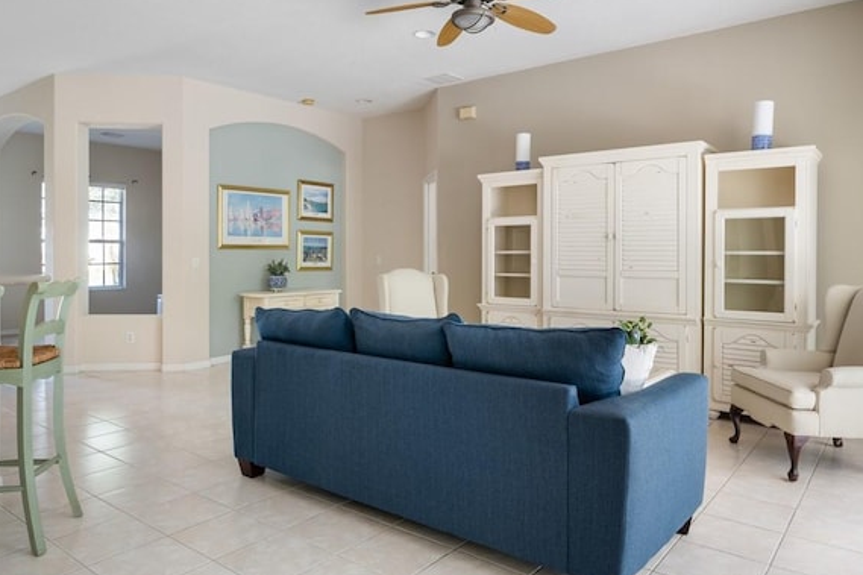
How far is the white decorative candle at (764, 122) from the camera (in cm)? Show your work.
Edges: (765, 99), (761, 149)
True size ≈ 34.4 cm
Size in pixels = √((765 - 761)² + (149 - 99)²) = 50 px
Focal length ≈ 600 px
Distance = focal length · true size / size in pixels = 600 · 34.4 / 50 = 412.8 cm
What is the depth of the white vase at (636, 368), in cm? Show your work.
Edges: (640, 344), (637, 390)
True size ≈ 17.9 cm
Size in pixels = √((640 - 637)² + (390 - 344)²) = 46 px
Distance = focal length · true size / size in pixels = 600 · 17.9 / 46 = 233.5 cm
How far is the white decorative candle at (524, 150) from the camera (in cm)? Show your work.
Edges: (523, 132), (522, 170)
True size ≈ 33.4 cm
Size in pixels = √((523 - 522)² + (170 - 132)²) = 38 px
Distance = focal length · true size / size in pixels = 600 · 33.4 / 38 = 527.4 cm
